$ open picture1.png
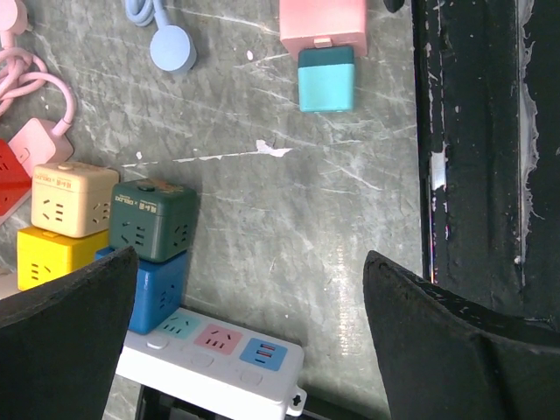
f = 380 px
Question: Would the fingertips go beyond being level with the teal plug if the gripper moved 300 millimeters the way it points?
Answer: yep

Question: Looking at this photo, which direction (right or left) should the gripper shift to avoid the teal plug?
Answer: left

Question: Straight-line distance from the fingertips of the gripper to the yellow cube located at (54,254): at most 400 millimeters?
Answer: yep

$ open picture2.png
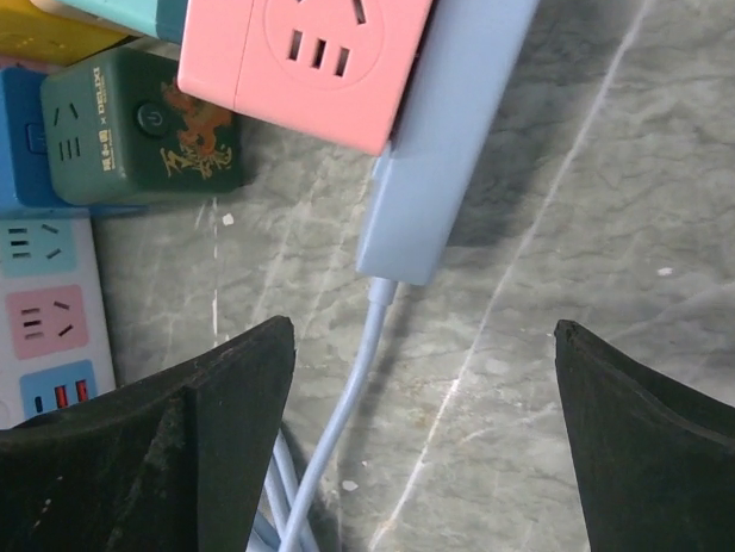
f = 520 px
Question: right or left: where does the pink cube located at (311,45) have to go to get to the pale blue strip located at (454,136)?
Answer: right

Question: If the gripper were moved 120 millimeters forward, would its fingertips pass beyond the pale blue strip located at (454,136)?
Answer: yep

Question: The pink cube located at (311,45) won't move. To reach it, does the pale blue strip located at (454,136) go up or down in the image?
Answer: up

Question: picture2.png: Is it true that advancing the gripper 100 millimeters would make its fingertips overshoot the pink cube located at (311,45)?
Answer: yep

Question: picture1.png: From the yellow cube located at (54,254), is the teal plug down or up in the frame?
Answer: up

